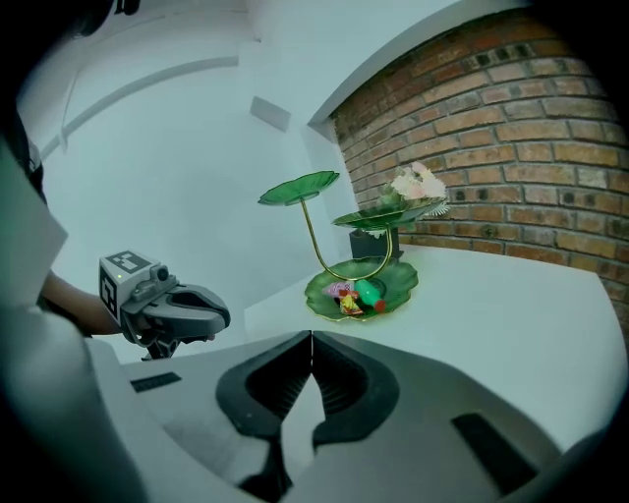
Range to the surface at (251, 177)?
From where the picture was taken, the surface at (251, 177) is about 25.6 in away.
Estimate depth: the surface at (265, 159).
In camera coordinates, the surface at (265, 159) has a depth of 26.2 in.
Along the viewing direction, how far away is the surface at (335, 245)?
From the lens, the surface at (335, 245) is about 30.8 in away.
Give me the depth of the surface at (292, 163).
The depth of the surface at (292, 163) is 28.5 in.
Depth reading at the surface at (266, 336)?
Relative to the camera, the surface at (266, 336) sits at a depth of 11.7 in.
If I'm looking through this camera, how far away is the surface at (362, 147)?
Relative to the camera, the surface at (362, 147) sits at a depth of 23.4 in.
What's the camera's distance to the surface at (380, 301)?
The scene depth at the surface at (380, 301) is 8.9 in.
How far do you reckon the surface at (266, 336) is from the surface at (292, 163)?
The real-world distance between the surface at (266, 336) and the surface at (292, 163) is approximately 31.5 in.
